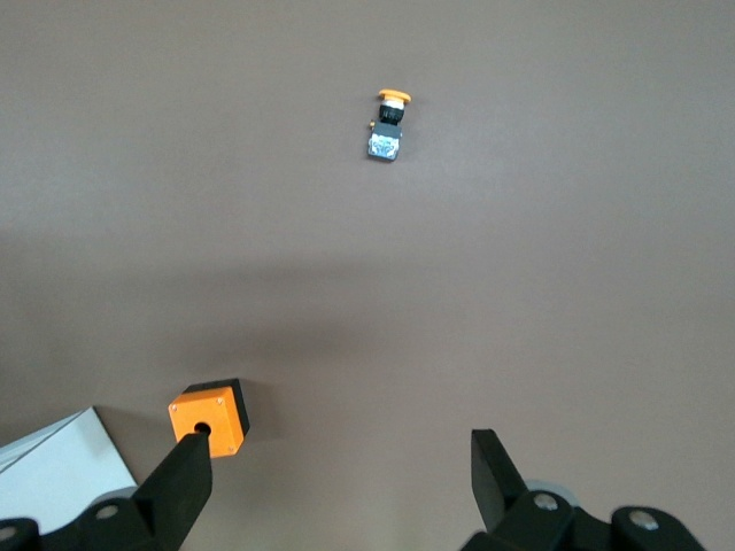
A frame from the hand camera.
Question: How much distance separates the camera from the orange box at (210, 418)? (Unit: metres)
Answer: Looks like 0.550 m.

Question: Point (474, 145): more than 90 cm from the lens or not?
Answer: no

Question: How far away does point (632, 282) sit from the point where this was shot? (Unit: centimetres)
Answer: The depth is 57.7 cm.

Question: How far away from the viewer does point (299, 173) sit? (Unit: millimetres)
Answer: I'd estimate 560 mm.

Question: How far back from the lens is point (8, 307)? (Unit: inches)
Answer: 23.4 in or so.

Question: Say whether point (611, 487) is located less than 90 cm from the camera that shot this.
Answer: yes

